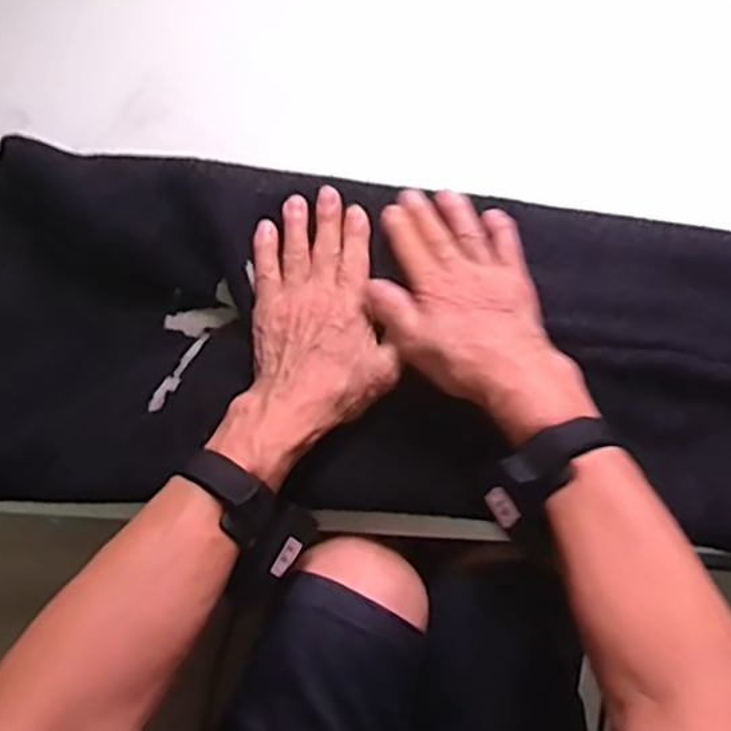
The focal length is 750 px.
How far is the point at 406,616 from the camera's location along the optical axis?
48.7 centimetres

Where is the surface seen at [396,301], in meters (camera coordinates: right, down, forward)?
(0.022, -0.043, 0.500)

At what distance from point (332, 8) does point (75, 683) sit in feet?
1.760

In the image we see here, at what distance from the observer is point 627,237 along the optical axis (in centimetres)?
51.3

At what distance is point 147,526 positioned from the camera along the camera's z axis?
1.397 feet

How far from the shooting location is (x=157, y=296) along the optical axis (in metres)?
0.561

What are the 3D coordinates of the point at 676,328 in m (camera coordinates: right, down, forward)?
(0.215, -0.025, 0.496)

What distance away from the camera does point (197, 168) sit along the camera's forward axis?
1.803ft

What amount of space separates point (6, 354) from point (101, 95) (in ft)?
0.725

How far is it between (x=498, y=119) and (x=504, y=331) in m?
0.251

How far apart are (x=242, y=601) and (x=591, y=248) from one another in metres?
0.333

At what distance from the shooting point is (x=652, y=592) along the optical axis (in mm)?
366

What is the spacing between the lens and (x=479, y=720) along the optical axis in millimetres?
490

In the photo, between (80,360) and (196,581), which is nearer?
(196,581)

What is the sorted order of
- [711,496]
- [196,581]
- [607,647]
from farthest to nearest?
[711,496] > [196,581] > [607,647]

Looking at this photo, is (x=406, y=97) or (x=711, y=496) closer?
(x=711, y=496)

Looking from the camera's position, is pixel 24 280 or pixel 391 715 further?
pixel 24 280

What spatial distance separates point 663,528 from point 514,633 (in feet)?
0.488

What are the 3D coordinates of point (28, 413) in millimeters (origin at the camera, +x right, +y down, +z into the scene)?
(-231, 33, 542)

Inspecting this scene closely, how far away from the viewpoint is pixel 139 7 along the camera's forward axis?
2.043 ft

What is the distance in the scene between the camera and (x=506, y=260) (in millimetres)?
517

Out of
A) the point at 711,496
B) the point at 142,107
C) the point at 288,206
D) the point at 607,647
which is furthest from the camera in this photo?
the point at 142,107

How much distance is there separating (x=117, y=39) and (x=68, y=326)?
9.62 inches
